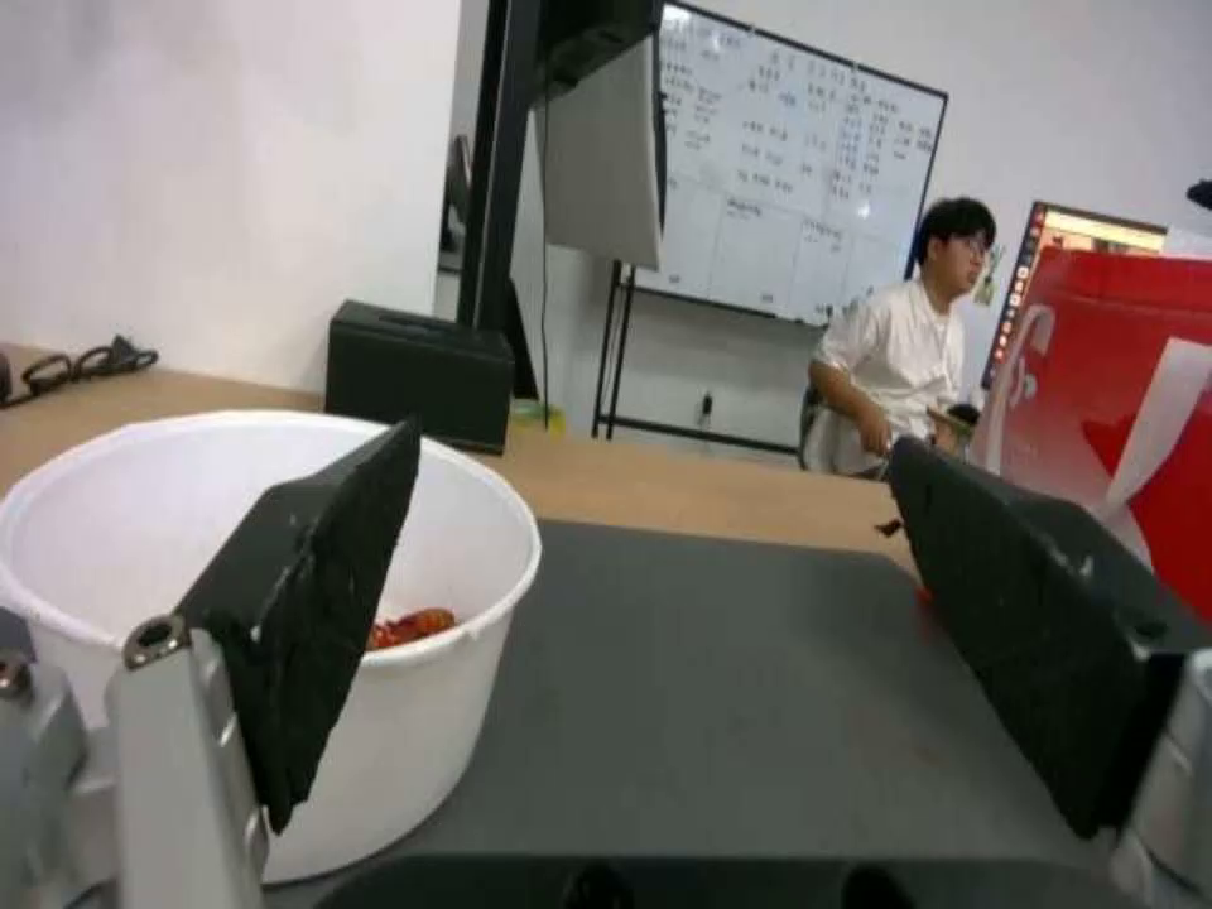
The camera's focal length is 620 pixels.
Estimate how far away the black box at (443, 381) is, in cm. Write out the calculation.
Actual size ≈ 19.8 cm
Endpoints: (328, 356), (509, 396)
Size in pixels = √((509 - 328)² + (396 - 356)²) = 185 px
Distance from the camera = focal length × actual size / size in pixels = 620 × 19.8 / 185 = 66.4 cm
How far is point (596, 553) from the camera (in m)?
0.578
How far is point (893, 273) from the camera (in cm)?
327.4
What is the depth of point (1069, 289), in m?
0.461
